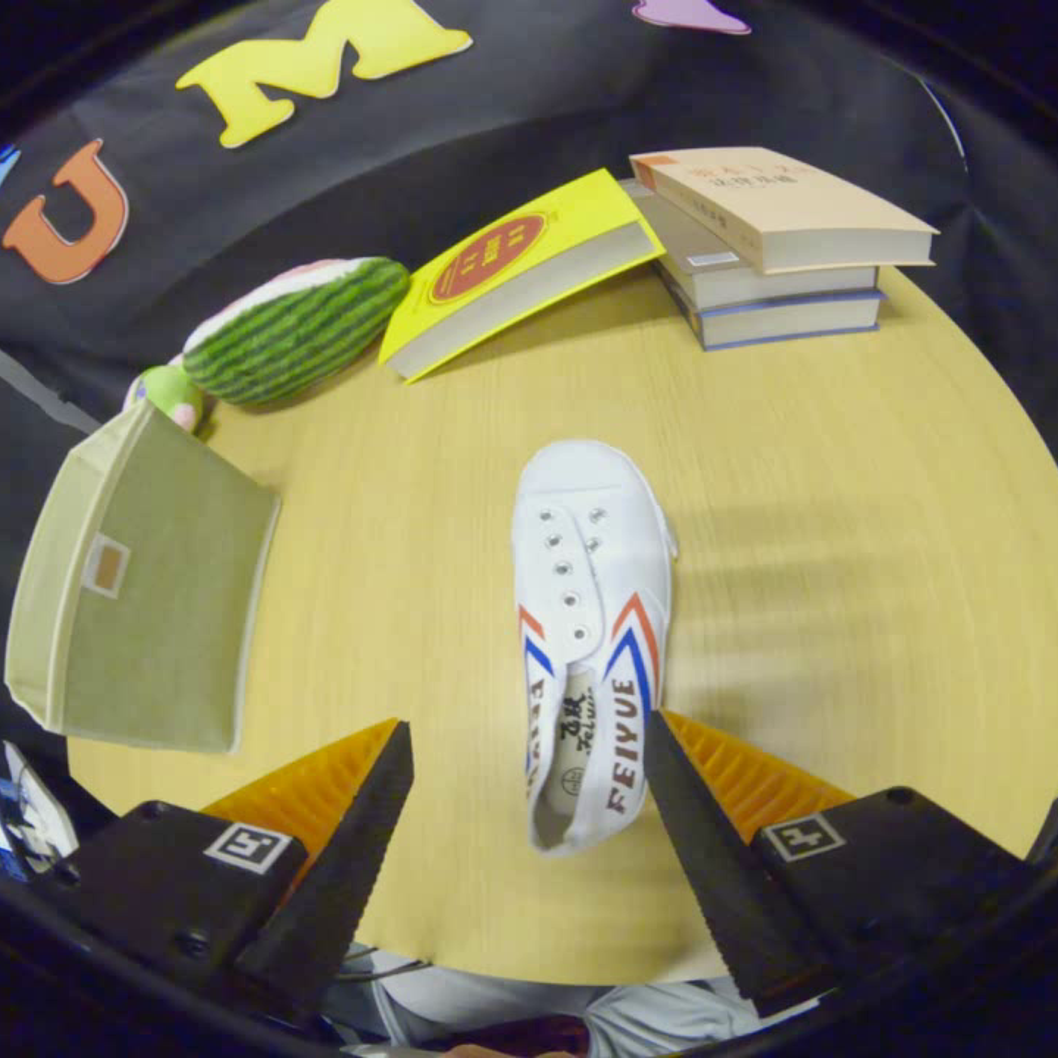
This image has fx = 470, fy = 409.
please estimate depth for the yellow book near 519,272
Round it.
about 31 cm
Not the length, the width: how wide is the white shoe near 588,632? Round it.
about 7 cm
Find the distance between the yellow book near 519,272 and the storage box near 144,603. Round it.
about 40 cm
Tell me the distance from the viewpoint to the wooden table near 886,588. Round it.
about 21 cm
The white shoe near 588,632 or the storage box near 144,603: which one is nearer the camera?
the white shoe
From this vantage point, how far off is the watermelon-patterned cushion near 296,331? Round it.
about 40 cm
